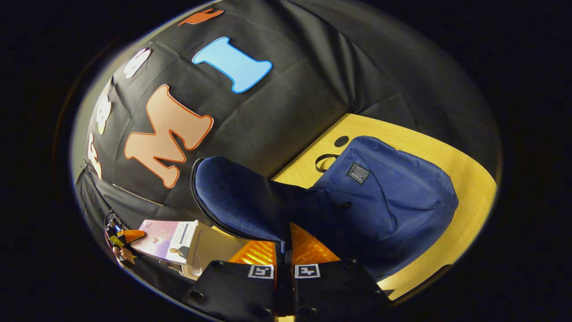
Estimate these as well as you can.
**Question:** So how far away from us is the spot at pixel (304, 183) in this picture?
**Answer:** It's about 472 millimeters away.

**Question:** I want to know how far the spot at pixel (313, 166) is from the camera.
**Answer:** 502 millimeters.

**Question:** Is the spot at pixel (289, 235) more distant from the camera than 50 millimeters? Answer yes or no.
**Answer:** yes

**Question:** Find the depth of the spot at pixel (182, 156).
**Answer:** 450 millimeters from the camera.

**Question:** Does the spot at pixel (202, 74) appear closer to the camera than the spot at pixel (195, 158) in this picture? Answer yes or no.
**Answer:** yes

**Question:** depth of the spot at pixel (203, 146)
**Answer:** I'd say 468 millimeters.

